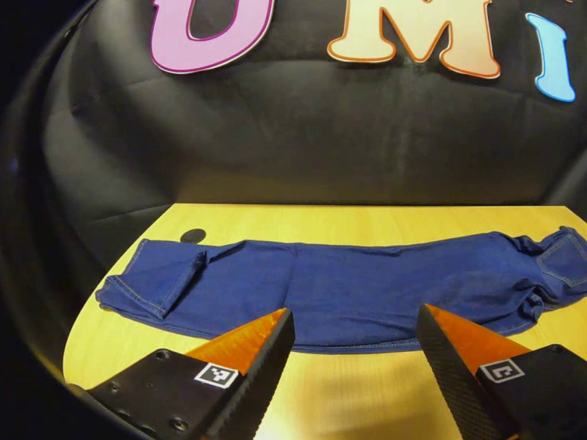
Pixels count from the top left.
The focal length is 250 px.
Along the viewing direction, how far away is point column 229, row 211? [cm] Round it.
The depth is 55 centimeters.
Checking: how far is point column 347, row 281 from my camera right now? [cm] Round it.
I'd say 36 centimeters.
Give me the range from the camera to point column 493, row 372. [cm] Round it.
About 5 centimeters.
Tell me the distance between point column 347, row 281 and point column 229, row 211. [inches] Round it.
roughly 13 inches
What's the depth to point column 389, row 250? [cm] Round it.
It's about 39 centimeters away.
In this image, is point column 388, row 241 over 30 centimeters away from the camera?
Yes
